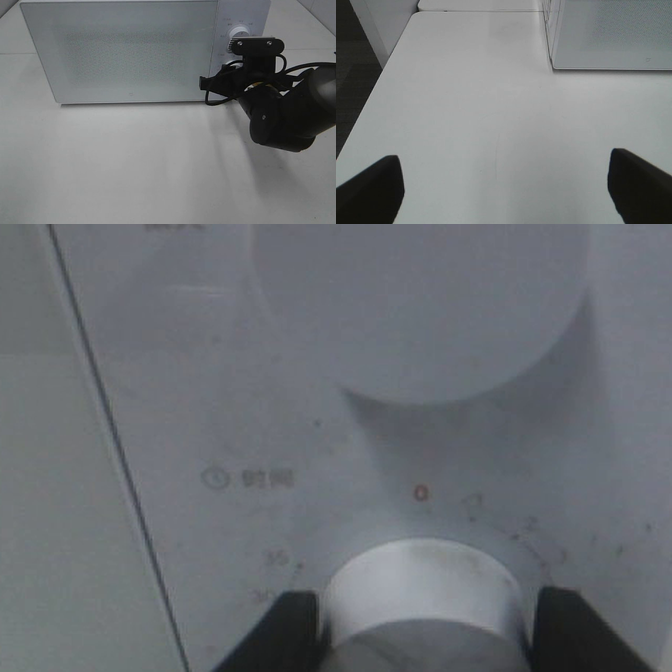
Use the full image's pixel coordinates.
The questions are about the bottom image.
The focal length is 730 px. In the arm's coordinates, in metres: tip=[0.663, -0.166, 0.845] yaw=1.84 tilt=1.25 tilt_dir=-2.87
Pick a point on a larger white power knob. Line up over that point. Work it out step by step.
Larger white power knob: pixel (420, 262)
Where the gripper would land: (423, 642)
Gap right in the picture ≈ -0.002 m
Gap up in the picture ≈ 0.004 m
Picture right, in the arm's axes = (cos(yaw), sin(yaw)) = (cos(1.84), sin(1.84)) = (-0.266, 0.964)
Picture up, in the arm's axes = (-sin(yaw), cos(yaw)) = (-0.964, -0.266)
Move = gap right × picture right + gap up × picture up = -0.002 × (-0.266, 0.964) + 0.004 × (-0.964, -0.266) = (-0.003, -0.003) m
Goal = tip + move = (0.663, -0.166) + (-0.003, -0.003) = (0.660, -0.169) m
Distance to move = √((-0.003)² + (-0.003)²) = 0.004 m
Lined up before moving (within 0.02 m)? 0.004 < 0.02, so yes
